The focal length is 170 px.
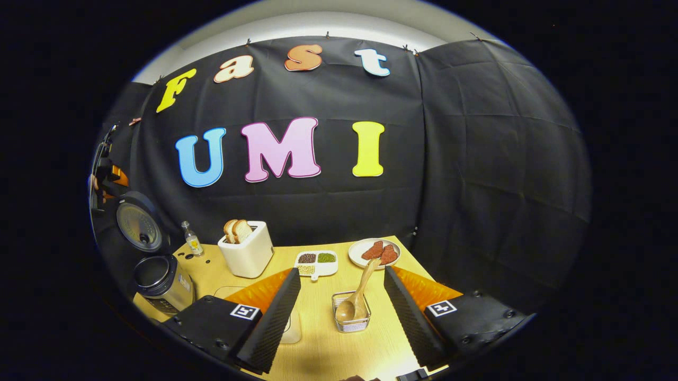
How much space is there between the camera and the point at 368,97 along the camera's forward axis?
75.7 cm

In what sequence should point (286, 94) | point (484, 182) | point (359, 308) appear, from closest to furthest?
point (359, 308), point (484, 182), point (286, 94)

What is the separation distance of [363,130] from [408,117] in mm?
313

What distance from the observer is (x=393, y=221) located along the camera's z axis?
3.086 ft

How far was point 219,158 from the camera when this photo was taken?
2.138ft

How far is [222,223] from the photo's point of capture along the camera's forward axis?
0.715 meters

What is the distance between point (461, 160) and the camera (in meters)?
0.678

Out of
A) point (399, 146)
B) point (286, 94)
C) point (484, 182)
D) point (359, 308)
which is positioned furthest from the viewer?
point (399, 146)

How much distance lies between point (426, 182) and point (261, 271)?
958mm

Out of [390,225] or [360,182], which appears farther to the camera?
[390,225]

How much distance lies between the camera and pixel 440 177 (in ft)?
2.672

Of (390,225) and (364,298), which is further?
(390,225)

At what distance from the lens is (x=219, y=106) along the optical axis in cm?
58.1

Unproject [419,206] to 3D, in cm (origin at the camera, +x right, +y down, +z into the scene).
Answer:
(48.6, 8.4, 96.4)

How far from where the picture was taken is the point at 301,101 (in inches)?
27.20

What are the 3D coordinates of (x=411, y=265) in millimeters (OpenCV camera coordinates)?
(254, 285, 517)

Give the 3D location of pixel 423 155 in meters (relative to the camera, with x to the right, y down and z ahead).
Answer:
(0.492, -0.259, 0.896)

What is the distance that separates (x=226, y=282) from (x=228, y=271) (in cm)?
7.3

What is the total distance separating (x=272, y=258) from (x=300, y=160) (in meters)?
0.504

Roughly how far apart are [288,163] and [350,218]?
0.438m

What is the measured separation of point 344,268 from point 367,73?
1097 millimetres

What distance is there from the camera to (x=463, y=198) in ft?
2.262

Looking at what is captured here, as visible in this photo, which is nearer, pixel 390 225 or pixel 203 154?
pixel 203 154
